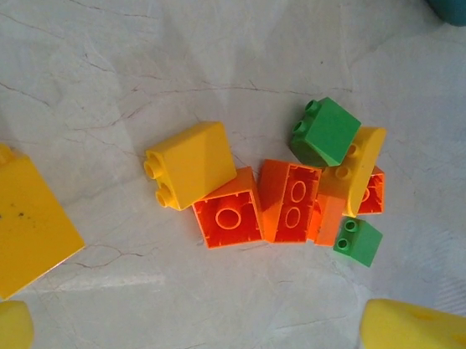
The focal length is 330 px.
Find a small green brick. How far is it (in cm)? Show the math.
Position in the image: (357, 241)
Edge pixels: (350, 257), (366, 222)
Size in the image = √((366 − 350)² + (257 − 222)²) = 38 px
Actual size ≈ 3.0 cm
Distance = focal length × actual size ÷ size in the image = 330 × 3.0 ÷ 38 = 26.1 cm
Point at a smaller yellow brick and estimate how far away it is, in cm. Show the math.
Position in the image: (189, 162)
Edge pixels: (158, 182), (229, 146)
Size in the image = √((229 − 158)² + (182 − 146)²) = 80 px
Actual size ≈ 4.0 cm
Distance = focal length × actual size ÷ size in the image = 330 × 4.0 ÷ 80 = 16.5 cm
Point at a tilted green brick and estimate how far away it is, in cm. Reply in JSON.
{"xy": [328, 133], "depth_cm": 19.6}
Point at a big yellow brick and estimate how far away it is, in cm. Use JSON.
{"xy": [5, 222], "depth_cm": 10.3}
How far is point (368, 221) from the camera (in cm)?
29.4
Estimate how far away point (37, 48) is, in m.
0.126
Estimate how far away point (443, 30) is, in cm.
30.4
